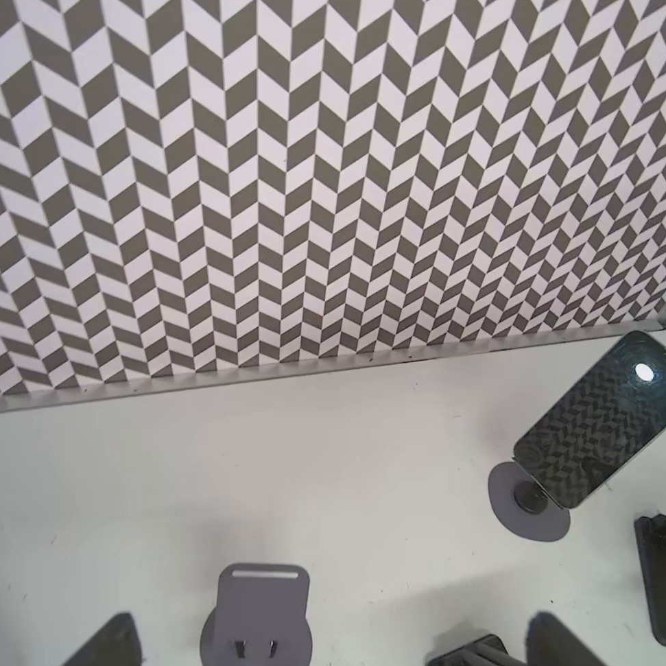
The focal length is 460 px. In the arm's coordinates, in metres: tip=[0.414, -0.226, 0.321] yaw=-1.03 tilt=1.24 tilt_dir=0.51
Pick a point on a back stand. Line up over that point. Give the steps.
Back stand: at (542, 528)
Spot straight below the gripper: below the image
Offset right in the image: about 0.253 m
Offset up in the image: about 0.191 m
Image right, in the arm's axes = (cos(yaw), sin(yaw)) = (cos(-1.03), sin(-1.03)) = (0.515, -0.857)
Image up, in the arm's axes = (-sin(yaw), cos(yaw)) = (0.857, 0.515)
Move = offset right * image right + offset up * image up = 0.253 * (0.515, -0.857) + 0.191 * (0.857, 0.515) = (0.294, -0.118) m
New position = tip + move = (0.414, -0.226) + (0.294, -0.118) = (0.708, -0.344) m
Length of the move = sqrt(0.294^2 + (-0.118)^2) = 0.317 m
Lined up to begin with (within 0.02 m)? 0.317 >= 0.02, so no
